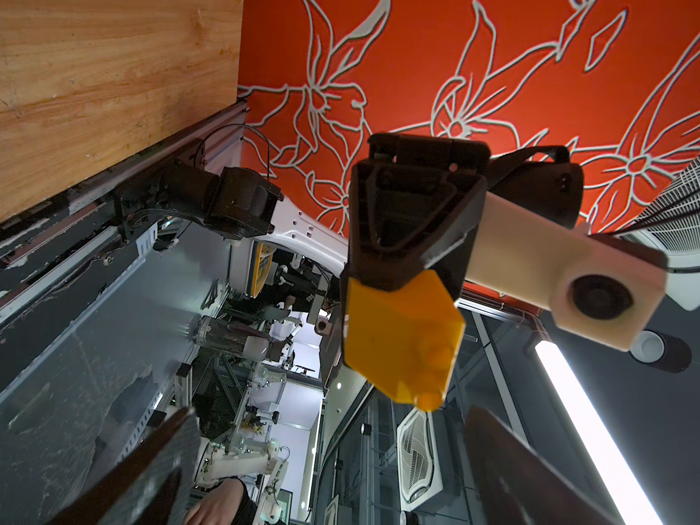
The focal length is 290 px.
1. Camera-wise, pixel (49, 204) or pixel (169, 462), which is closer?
pixel (169, 462)
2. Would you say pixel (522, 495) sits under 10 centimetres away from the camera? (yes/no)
yes
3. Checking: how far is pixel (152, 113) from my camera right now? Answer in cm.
32.0
